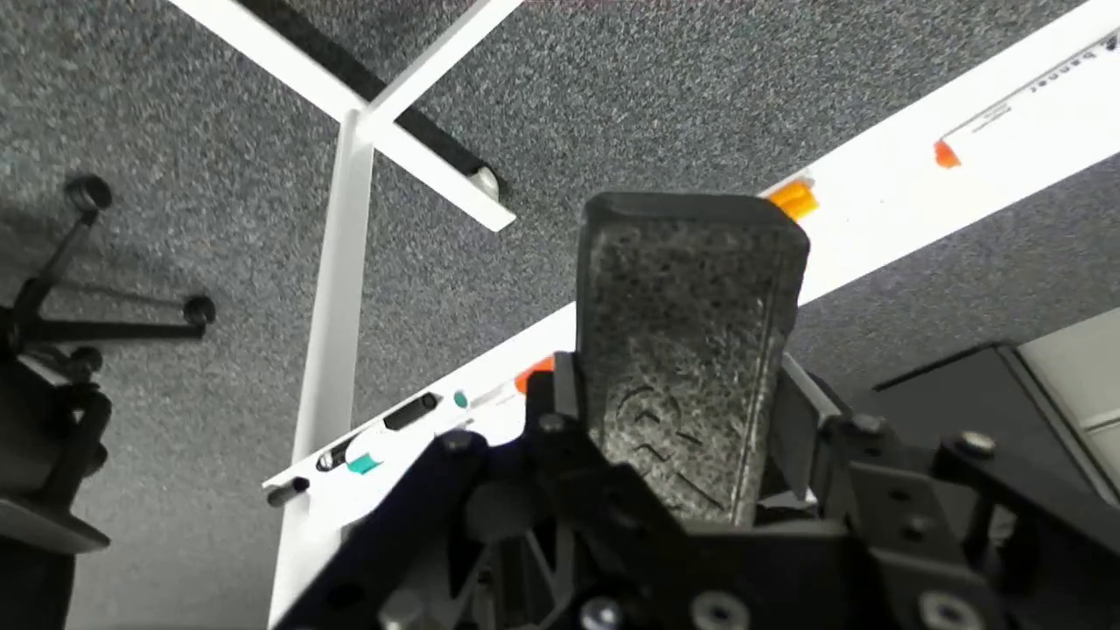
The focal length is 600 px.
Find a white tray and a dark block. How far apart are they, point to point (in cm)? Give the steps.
White tray: pixel (883, 206), depth ≈ 35.1 cm
Dark block: pixel (691, 298), depth ≈ 13.9 cm
Difference in the image plane ≈ 17.3 cm
Depth difference = 35.1 − 13.9 = 21.2 cm
Total distance = √(difference in the image plane² + depth difference²) = √(17.3² + 21.2²) = 27.4 cm
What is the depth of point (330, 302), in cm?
69.1
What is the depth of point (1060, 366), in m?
2.143
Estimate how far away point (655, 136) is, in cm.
124.8
